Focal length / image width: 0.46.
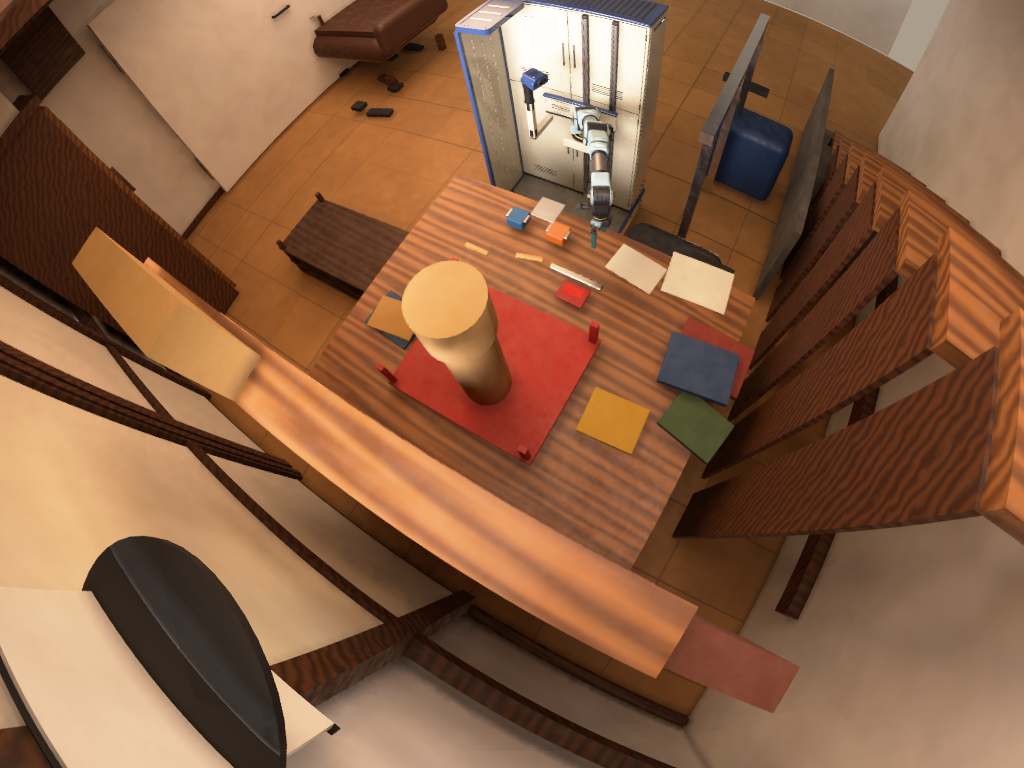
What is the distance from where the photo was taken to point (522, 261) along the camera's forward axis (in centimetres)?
193.1

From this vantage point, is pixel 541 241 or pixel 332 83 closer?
pixel 541 241

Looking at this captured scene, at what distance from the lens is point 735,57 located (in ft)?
11.017

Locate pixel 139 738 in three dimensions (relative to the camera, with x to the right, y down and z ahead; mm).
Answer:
(-426, 406, 300)

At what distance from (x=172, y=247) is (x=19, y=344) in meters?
1.633

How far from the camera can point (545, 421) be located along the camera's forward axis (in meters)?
1.659

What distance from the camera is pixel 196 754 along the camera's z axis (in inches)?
13.51

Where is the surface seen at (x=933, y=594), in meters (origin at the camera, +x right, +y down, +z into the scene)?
(1.194, 0.596, 0.844)

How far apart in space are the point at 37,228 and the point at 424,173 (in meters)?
2.641

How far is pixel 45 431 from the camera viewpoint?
771 millimetres

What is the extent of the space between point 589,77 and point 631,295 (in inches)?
43.17

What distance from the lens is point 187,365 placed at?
25.10 inches

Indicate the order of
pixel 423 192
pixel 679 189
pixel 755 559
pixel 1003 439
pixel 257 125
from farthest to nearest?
pixel 257 125, pixel 423 192, pixel 679 189, pixel 755 559, pixel 1003 439

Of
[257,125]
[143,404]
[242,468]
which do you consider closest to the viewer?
[143,404]

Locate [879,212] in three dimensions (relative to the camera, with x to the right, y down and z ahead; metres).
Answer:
(1.177, -0.549, 1.102)

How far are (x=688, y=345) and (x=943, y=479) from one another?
1243mm

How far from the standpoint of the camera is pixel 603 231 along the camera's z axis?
1.742 m

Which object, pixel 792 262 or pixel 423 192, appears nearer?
pixel 792 262

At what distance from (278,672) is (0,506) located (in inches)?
24.15

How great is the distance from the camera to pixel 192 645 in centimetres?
42.1

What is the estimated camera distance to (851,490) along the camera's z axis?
2.338 ft

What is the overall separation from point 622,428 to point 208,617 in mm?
1429
